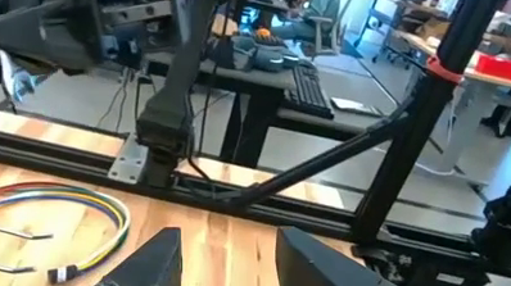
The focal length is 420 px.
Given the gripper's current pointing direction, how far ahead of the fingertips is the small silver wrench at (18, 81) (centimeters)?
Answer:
18 cm from the fingertips.
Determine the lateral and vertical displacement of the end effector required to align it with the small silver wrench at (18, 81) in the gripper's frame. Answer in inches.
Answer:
Move 5 in to the left and 1 in up.
